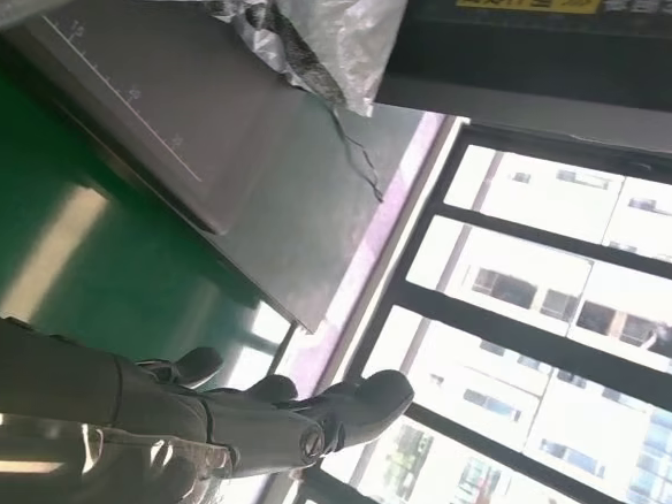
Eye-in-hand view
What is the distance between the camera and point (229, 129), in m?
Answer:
0.376 m from the camera.
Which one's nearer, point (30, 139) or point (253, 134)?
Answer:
Point (30, 139) sits closer.
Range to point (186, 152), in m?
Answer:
I'd say 0.347 m.
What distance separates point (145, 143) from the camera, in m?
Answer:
Roughly 0.313 m from the viewpoint.
